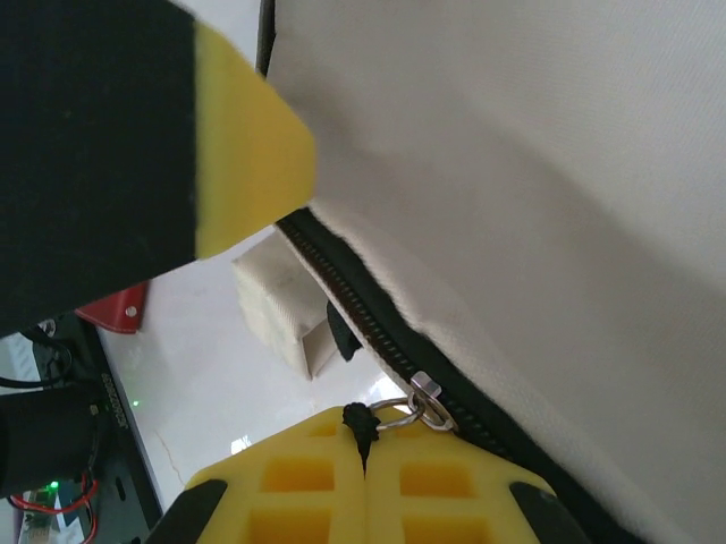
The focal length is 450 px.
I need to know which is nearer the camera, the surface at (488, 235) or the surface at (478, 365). The surface at (478, 365).
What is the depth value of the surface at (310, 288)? About 200mm.
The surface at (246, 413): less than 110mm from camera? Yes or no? No.
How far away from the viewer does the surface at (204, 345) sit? About 273mm.
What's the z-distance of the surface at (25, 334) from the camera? About 351mm.
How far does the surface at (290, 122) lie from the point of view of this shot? About 89mm.
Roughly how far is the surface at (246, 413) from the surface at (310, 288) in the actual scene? About 97mm.
